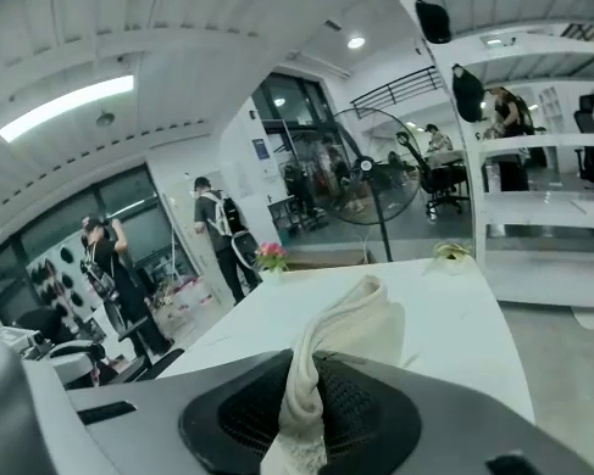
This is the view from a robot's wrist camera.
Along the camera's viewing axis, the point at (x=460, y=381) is 0.142 meters out.
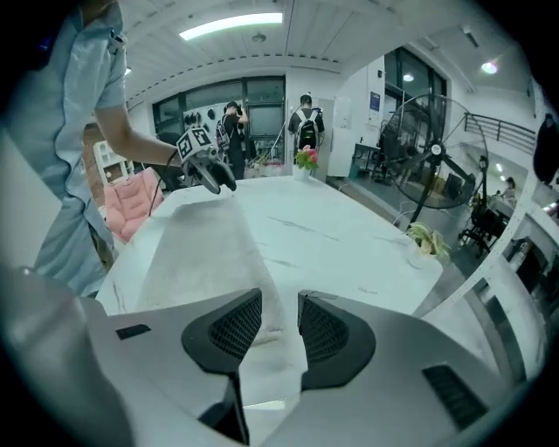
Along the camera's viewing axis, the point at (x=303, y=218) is 0.323 meters out.
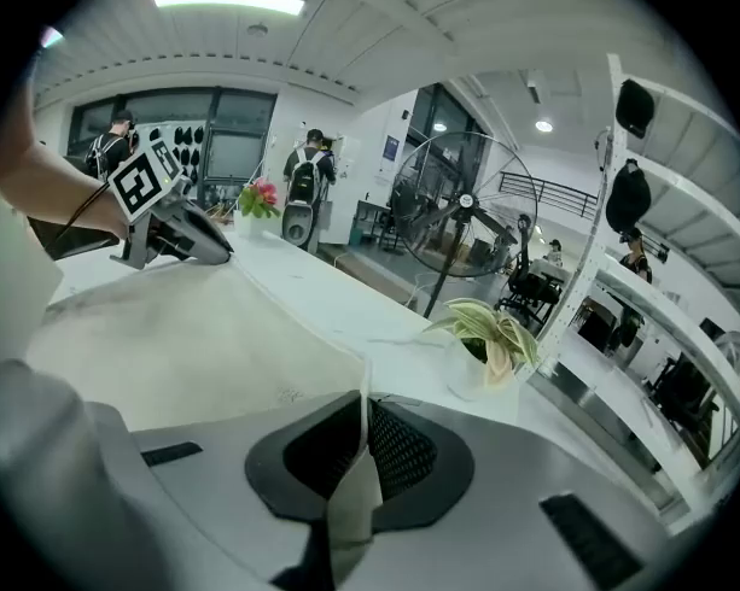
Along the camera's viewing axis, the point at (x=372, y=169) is 2.986 meters out.
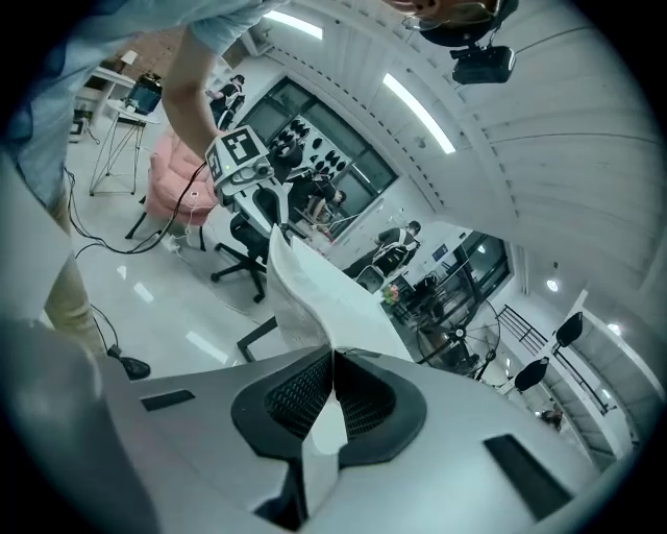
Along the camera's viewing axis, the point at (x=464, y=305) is 4.843 meters out.
